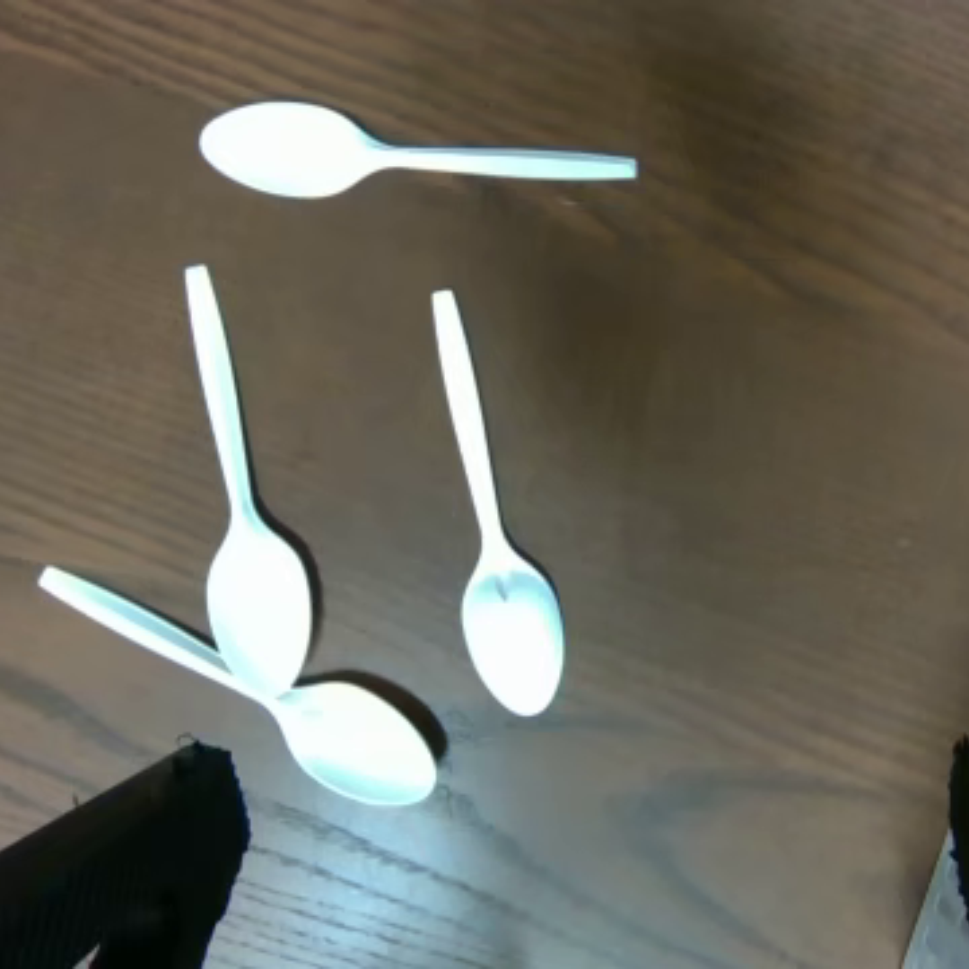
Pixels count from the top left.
The lateral move that lines the hand up with the white spoon handle at [200, 297] is 15 cm left.
The off-center distance of the slim white plastic spoon at [351, 738] from the gripper centerline is 9 cm left.
The camera is separated from the white spoon handle at [200, 297] by 34 cm.
